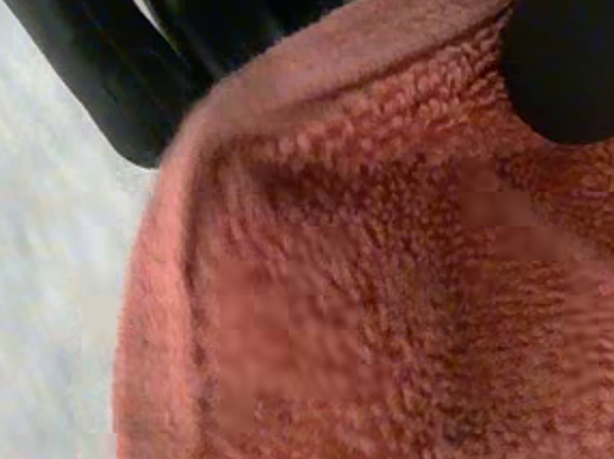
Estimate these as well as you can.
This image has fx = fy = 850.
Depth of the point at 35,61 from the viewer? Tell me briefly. Depth: 65.7 cm.
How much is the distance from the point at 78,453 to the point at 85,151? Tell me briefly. It's about 24.7 cm.
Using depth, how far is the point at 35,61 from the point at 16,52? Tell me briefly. 1.5 cm or so.
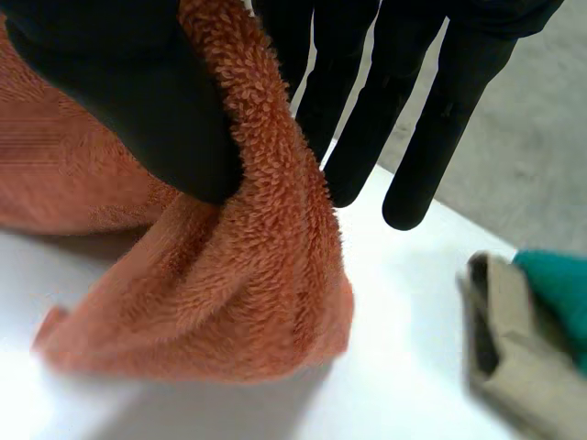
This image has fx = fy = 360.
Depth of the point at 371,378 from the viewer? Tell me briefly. Depth: 23.4 cm.
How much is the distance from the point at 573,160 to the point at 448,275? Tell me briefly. It's about 32.5 cm.
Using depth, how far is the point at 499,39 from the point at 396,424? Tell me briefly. 21.0 cm or so.
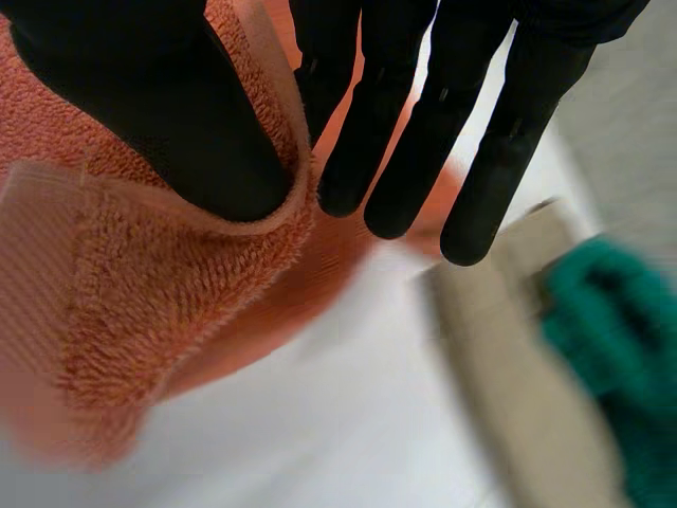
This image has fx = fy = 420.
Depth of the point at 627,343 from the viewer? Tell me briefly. Depth: 21.8 cm.
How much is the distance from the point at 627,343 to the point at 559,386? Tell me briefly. It's about 4.3 cm.
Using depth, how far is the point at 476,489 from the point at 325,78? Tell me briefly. 24.4 cm or so.
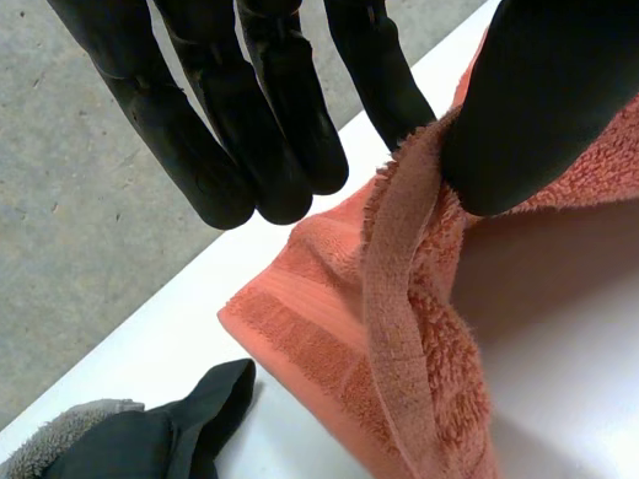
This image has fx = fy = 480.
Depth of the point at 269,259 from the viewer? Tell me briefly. Depth: 48.0 cm.
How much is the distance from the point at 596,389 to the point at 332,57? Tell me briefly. It's about 57.8 cm.
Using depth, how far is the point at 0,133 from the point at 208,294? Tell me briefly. 27.5 cm or so.
